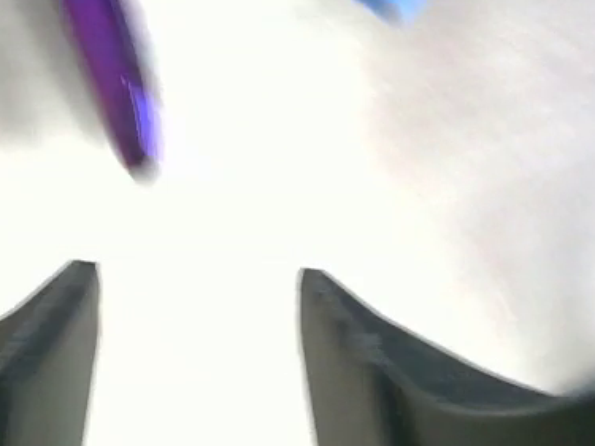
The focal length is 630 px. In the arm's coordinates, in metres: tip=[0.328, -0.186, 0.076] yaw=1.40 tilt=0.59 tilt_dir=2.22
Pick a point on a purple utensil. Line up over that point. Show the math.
Purple utensil: pixel (92, 10)
Going straight down, the gripper lands at: (115, 171)
Error right in the image ≈ -0.007 m
Error up in the image ≈ 0.054 m
Image right, in the arm's axes = (cos(yaw), sin(yaw)) = (cos(1.40), sin(1.40)) = (0.170, 0.985)
Image up, in the arm's axes = (-sin(yaw), cos(yaw)) = (-0.985, 0.170)
Move = error right × image right + error up × image up = -0.007 × (0.170, 0.985) + 0.054 × (-0.985, 0.170) = (-0.054, 0.002) m
Goal = tip + move = (0.328, -0.186) + (-0.054, 0.002) = (0.274, -0.184) m
Distance to move = √((-0.054)² + 0.002²) = 0.054 m
Lined up before the move (within 0.02 m)? 0.054 ≥ 0.02, so no
